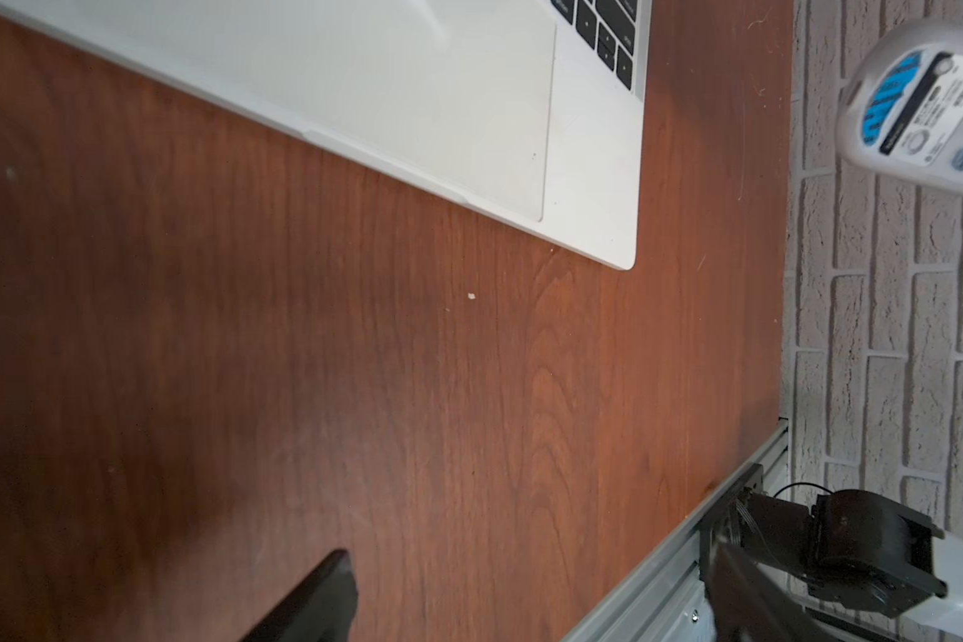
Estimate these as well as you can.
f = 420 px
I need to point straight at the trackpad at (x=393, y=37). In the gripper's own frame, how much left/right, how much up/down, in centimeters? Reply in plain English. To center the trackpad at (x=393, y=37) on the tool axis, the gripper moves 4.3 centimeters to the left and 10.2 centimeters up.
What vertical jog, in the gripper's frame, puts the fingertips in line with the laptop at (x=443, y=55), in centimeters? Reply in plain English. The gripper's vertical error to the laptop at (x=443, y=55), expressed in its own frame, is 9.9 centimeters up.
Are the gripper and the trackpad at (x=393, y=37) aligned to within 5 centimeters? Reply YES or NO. NO
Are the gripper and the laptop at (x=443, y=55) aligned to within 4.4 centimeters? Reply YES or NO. NO
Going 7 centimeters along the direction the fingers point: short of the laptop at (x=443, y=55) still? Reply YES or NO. YES
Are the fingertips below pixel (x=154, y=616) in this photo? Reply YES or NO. NO.
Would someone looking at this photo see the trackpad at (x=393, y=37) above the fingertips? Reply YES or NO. YES.
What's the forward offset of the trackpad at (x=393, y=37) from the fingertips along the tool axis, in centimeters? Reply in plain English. Counting only the direction the gripper points, the trackpad at (x=393, y=37) is ahead of the jaw tips by 8.8 centimeters.
